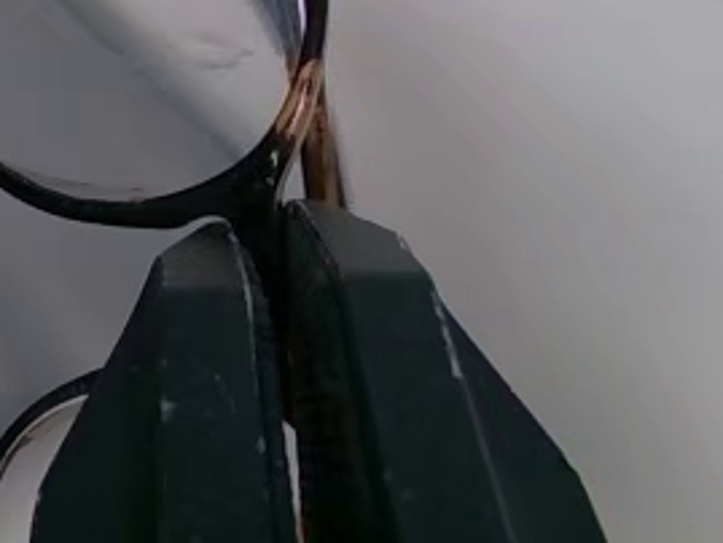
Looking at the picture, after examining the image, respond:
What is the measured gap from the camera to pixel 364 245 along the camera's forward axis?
85mm

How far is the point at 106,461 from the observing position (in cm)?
6.7

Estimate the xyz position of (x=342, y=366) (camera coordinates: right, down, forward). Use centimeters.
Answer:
(-0.1, 0.6, 7.3)

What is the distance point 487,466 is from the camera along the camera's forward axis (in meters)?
0.07

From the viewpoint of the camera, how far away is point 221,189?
104mm

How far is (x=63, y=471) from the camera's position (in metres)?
0.07

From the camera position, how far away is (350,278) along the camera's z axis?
79 millimetres

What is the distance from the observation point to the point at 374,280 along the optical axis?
7.9 centimetres

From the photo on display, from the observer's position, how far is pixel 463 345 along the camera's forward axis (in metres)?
0.08

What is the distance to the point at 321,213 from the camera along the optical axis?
0.09 meters
